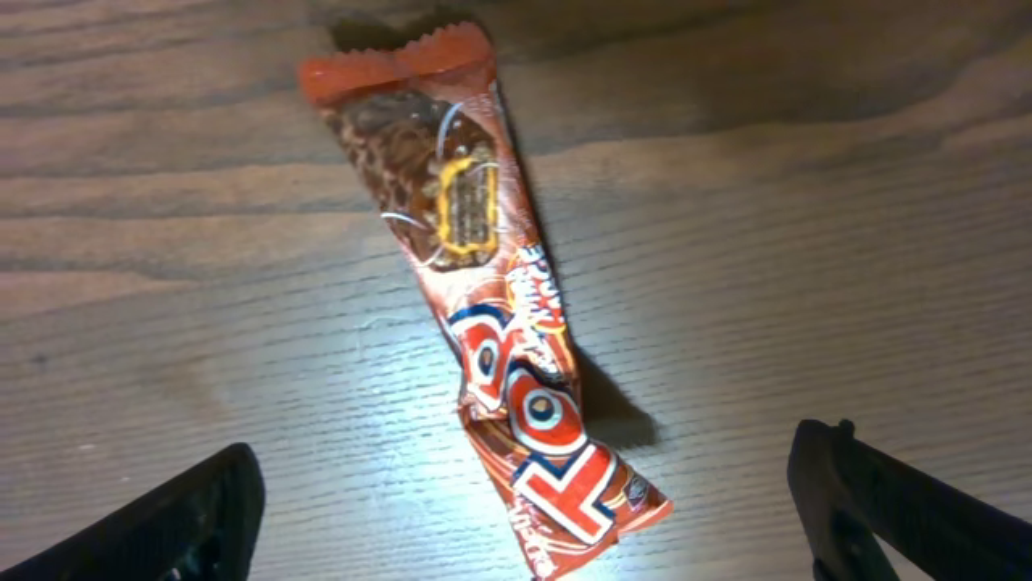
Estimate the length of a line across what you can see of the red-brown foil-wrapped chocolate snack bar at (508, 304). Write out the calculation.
Actual span ≈ 15.6 cm
Edge pixels: (389, 52), (619, 536)
Span in pixels = √((619 − 389)² + (536 − 52)²) = 536 px
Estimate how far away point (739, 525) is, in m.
0.202
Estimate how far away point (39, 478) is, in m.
0.192
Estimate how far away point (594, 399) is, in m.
0.184
